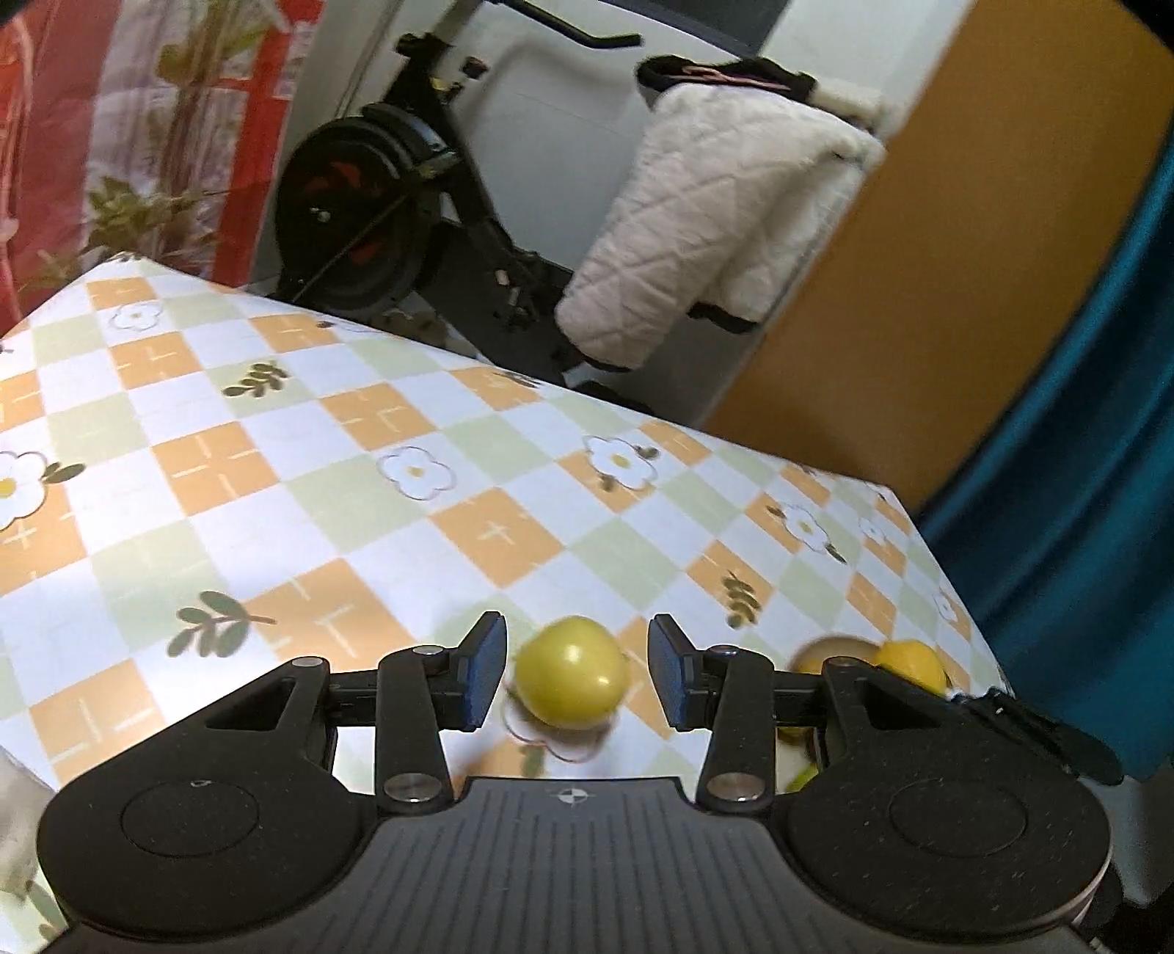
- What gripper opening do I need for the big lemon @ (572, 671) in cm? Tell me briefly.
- That'd be about 4.6 centimeters.
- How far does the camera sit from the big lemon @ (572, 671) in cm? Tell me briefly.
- I'd say 20.7 centimeters.
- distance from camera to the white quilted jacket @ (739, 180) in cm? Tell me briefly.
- Approximately 63.4 centimeters.
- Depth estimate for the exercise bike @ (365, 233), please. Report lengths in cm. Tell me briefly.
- Around 101.2 centimeters.
